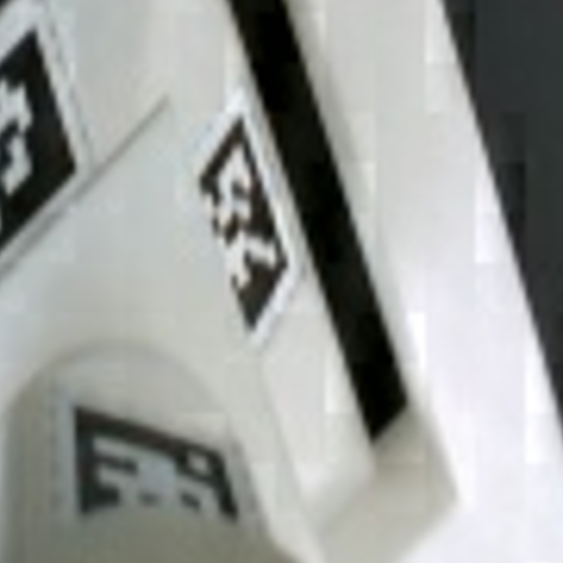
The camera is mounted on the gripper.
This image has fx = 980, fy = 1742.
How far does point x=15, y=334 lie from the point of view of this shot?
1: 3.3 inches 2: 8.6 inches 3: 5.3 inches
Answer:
3
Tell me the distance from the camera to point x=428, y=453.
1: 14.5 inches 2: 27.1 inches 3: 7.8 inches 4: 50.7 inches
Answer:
3
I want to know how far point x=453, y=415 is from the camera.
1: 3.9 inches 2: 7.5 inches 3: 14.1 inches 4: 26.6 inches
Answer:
2
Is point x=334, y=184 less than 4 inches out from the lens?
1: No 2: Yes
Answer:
1
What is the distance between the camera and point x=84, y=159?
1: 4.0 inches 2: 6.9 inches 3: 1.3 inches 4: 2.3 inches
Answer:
2
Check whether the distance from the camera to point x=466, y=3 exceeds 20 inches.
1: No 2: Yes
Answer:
1
